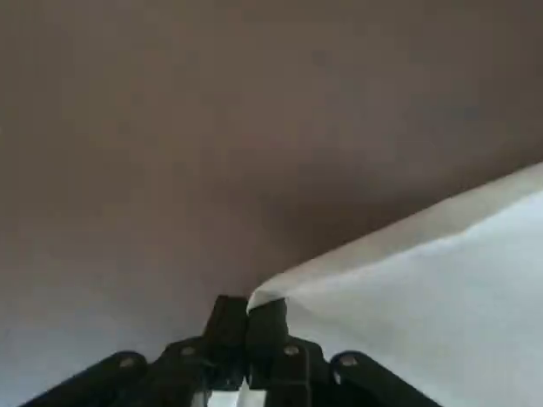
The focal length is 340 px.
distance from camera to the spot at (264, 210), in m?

0.225 metres

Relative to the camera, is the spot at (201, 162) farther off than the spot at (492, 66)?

yep

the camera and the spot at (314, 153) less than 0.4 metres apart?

yep

